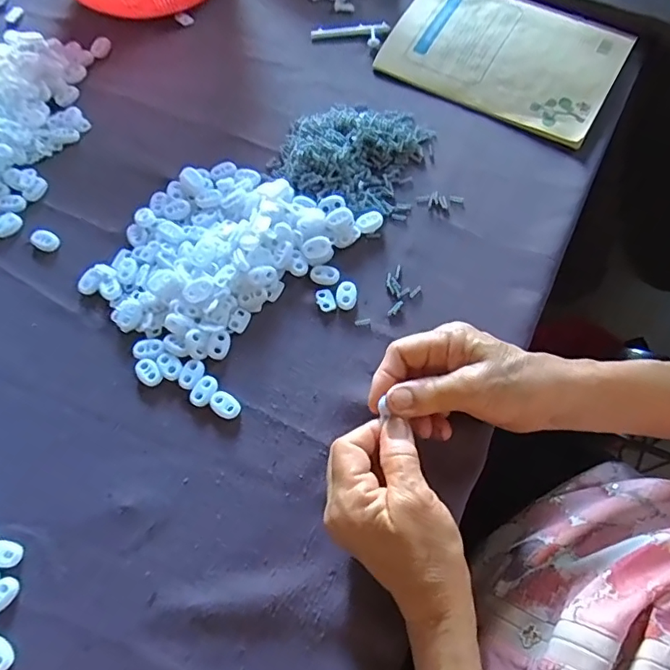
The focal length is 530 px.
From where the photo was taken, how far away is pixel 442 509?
0.280 metres

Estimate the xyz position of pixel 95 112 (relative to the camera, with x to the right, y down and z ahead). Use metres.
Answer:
(-0.216, -0.202, 0.530)

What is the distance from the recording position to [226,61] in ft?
1.814

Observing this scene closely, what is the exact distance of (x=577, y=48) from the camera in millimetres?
486

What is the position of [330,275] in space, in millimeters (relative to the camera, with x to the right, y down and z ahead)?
(-2, -45, 418)

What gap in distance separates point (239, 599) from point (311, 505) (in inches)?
2.74

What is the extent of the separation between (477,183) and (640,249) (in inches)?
19.11

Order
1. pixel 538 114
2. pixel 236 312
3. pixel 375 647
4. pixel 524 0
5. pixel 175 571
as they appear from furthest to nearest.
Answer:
1. pixel 524 0
2. pixel 538 114
3. pixel 236 312
4. pixel 175 571
5. pixel 375 647

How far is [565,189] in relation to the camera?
43.2 cm

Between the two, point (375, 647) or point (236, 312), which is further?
point (236, 312)

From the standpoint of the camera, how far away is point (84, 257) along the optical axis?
1.503 feet

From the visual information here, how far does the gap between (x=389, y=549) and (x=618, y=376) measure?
172 millimetres

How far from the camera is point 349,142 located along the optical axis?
0.458 metres

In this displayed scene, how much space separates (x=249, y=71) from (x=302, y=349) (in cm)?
30.7

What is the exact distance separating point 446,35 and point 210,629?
1.744 feet

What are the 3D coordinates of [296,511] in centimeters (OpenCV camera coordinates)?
(-2.4, 11.6, 34.8)

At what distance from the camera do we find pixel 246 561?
33.9 centimetres

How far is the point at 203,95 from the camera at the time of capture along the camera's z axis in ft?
1.737

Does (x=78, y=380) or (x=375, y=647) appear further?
(x=78, y=380)

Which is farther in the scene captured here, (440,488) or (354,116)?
(354,116)

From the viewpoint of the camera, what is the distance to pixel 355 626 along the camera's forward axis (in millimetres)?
315

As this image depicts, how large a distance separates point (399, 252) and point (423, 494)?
213 millimetres

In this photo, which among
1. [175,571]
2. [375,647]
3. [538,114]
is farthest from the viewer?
[538,114]
